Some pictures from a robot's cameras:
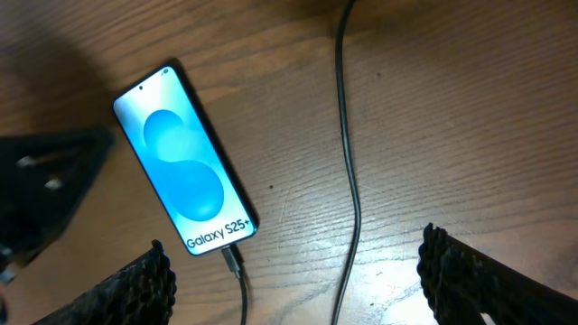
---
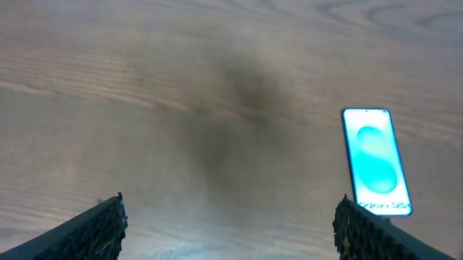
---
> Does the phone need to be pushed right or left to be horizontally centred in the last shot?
Left.
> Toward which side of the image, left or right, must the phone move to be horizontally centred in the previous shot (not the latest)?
Right.
